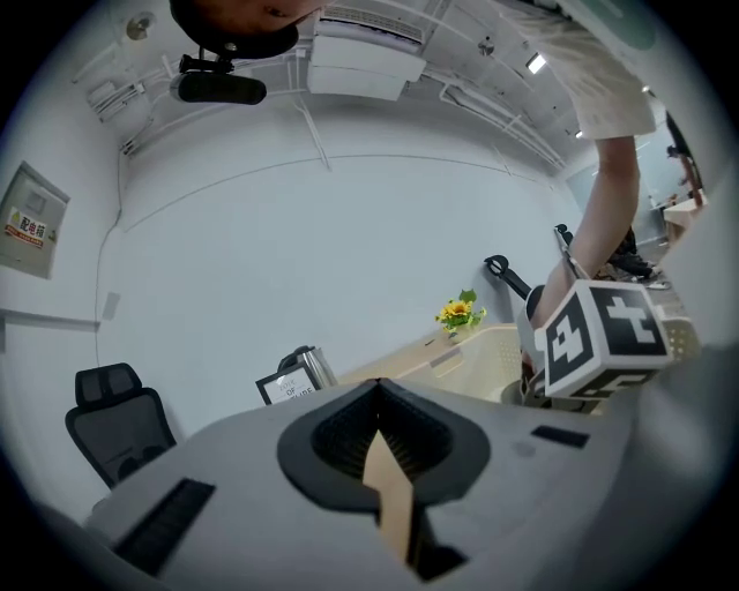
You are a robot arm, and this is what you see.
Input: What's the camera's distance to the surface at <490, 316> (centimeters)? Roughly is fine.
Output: 118 cm.
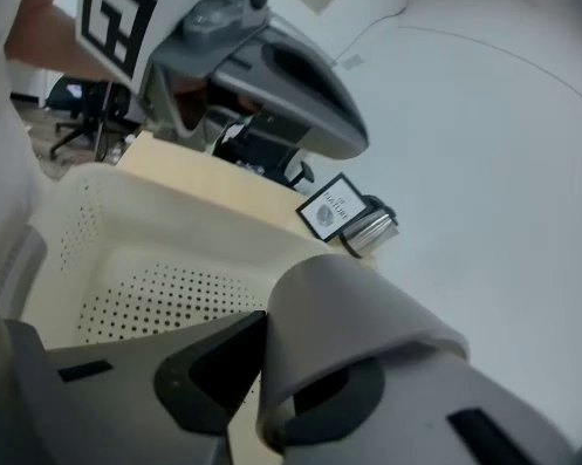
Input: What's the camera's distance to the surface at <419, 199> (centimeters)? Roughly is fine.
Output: 75 cm.
